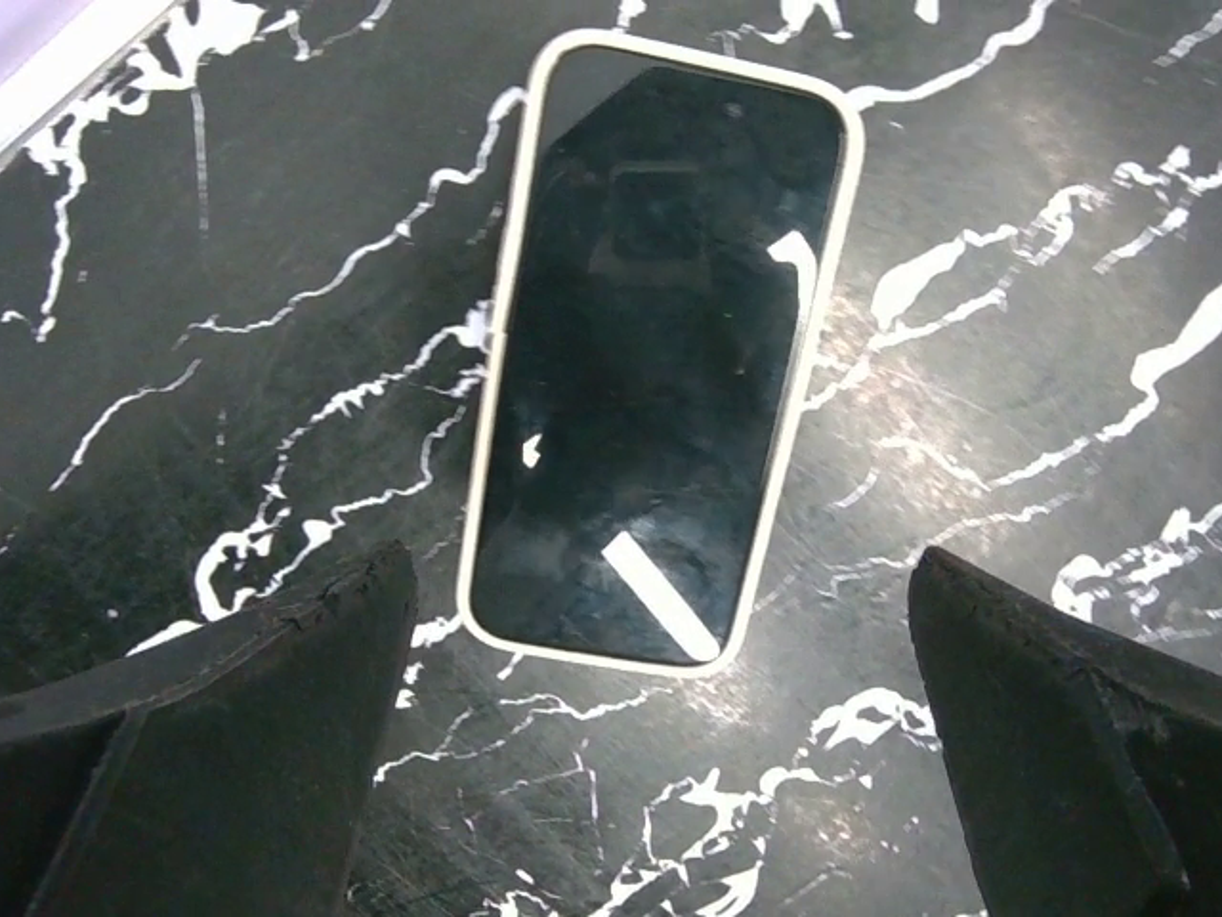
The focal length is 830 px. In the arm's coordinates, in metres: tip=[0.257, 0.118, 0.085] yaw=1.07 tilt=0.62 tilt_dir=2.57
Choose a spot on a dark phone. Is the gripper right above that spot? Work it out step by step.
Dark phone: pixel (684, 167)
Where the gripper would land: (650, 477)
Offset right in the image: about 0.008 m
Offset up in the image: about 0.073 m
Image right, in the arm's axes = (cos(yaw), sin(yaw)) = (cos(1.07), sin(1.07)) = (0.480, 0.877)
Image up, in the arm's axes = (-sin(yaw), cos(yaw)) = (-0.877, 0.480)
Move = offset right * image right + offset up * image up = 0.008 * (0.480, 0.877) + 0.073 * (-0.877, 0.480) = (-0.060, 0.042) m
Target = tip + move = (0.257, 0.118) + (-0.060, 0.042) = (0.197, 0.160) m
Distance to move = sqrt((-0.060)^2 + 0.042^2) = 0.073 m
Lined up (within 0.02 m)? 0.073 >= 0.02, so no
